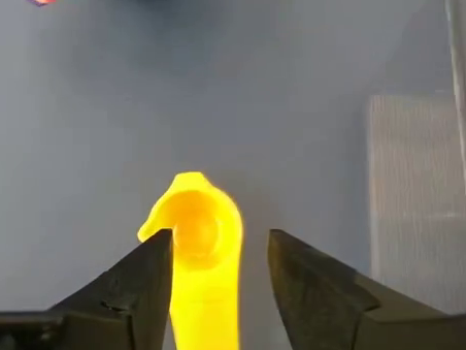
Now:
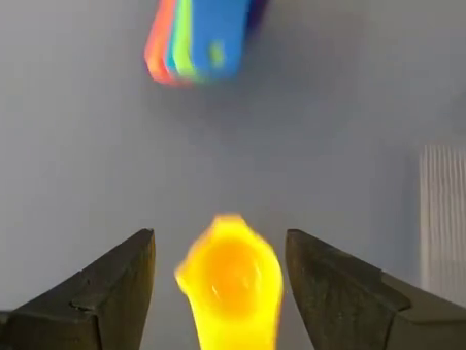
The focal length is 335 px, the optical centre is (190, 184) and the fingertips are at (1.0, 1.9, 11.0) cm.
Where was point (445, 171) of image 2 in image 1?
[389, 122]
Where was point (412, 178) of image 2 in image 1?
[360, 130]
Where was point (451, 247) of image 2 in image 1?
[395, 196]
